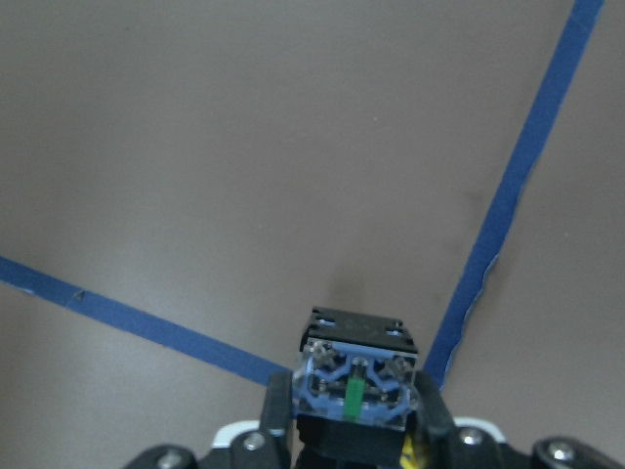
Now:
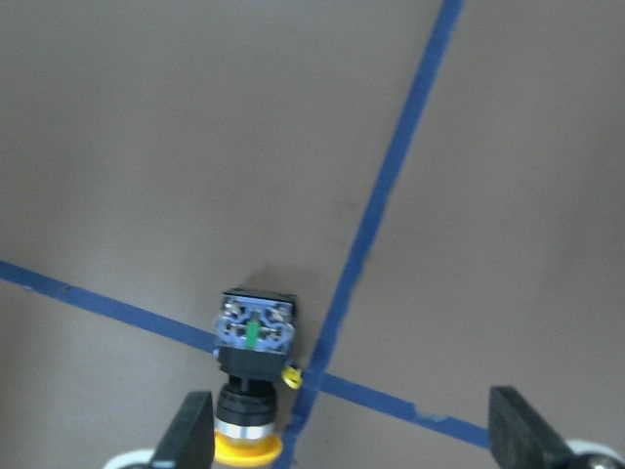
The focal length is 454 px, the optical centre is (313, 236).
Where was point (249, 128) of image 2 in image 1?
[337, 86]
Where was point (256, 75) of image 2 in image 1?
[349, 13]
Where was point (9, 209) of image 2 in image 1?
[5, 186]
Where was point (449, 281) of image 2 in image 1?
[602, 306]
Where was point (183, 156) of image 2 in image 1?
[244, 122]
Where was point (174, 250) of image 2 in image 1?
[227, 249]
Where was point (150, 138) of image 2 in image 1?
[200, 95]
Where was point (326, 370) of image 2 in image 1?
hidden
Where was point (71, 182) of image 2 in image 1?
[90, 151]
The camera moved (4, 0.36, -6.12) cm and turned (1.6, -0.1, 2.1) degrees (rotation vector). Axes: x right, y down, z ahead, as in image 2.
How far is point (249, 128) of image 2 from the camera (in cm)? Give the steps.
Same point in image 1: (337, 86)
Lens distortion: small
Without the rotation = (337, 86) rotated by (-1.6, 0.1, -2.1) degrees = (332, 99)
Parallax in x = 332 - 249 = 83 px
Pixels from centre = 332 - 313 = 19 px
Depth = (focal length * move right - pixels from centre * move ahead) / parallax = (454 * 4 - 19 * (-6.12)) / 83 = (1816 - (-116.28)) / 83 = 1932.28 / 83 = 23.3 cm
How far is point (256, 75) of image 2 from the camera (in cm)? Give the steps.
Same point in image 1: (349, 13)
Lens distortion: small
Without the rotation = (349, 13) rotated by (-1.6, 0.1, -2.1) degrees = (341, 27)
Parallax in x = 341 - 256 = 85 px
Pixels from centre = 341 - 313 = 28 px
Depth = (focal length * move right - pixels from centre * move ahead) / parallax = (454 * 4 - 28 * (-6.12)) / 85 = (1816 - (-171.36)) / 85 = 1987.36 / 85 = 23.4 cm
